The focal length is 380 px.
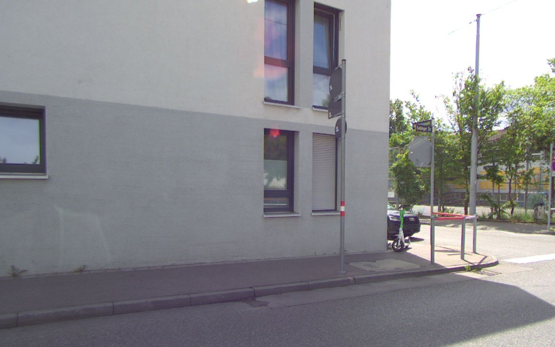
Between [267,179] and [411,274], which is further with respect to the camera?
[267,179]

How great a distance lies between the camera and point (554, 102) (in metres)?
20.0

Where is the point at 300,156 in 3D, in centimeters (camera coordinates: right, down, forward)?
(51, -36, 859)

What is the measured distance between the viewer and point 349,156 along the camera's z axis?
9.34m

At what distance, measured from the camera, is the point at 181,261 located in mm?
7169

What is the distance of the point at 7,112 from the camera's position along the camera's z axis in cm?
637

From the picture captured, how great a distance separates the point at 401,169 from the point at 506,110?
7112mm

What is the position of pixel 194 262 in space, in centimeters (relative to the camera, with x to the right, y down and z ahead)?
(-159, 165, 731)

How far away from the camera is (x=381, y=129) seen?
32.4 ft

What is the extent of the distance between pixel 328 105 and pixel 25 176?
530cm

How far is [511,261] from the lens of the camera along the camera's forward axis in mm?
9355

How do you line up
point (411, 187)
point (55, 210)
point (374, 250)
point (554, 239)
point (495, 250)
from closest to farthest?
point (55, 210) → point (374, 250) → point (495, 250) → point (554, 239) → point (411, 187)

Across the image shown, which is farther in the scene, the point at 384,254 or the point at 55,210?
the point at 384,254

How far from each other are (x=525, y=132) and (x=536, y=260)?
13959mm

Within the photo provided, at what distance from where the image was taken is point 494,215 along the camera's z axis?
2121cm

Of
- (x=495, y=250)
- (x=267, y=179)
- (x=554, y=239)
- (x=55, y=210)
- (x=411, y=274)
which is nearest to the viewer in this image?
(x=55, y=210)

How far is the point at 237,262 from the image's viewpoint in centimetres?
730

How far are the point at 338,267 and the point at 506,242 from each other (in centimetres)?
861

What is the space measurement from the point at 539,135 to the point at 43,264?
25.4 m

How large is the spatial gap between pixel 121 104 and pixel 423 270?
6.51 metres

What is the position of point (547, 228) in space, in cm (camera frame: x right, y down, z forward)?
(1183, 230, 1664)

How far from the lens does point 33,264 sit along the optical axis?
19.6 ft

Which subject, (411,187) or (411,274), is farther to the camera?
(411,187)
